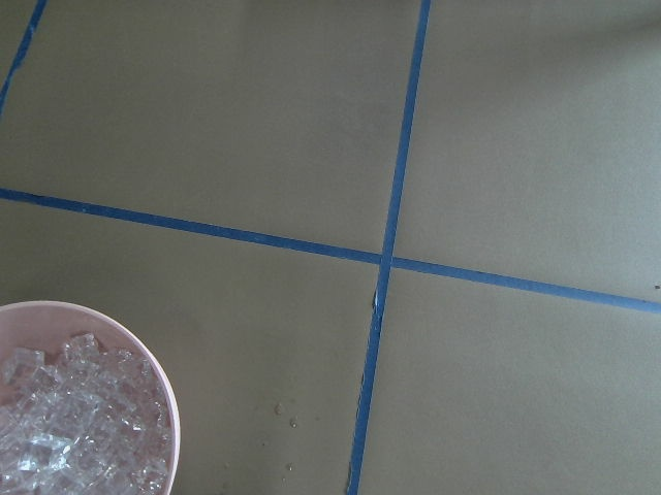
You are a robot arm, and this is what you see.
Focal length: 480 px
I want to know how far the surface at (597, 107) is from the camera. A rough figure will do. 50 centimeters
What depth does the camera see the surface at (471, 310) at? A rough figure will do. 44 centimeters
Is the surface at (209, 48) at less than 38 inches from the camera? yes
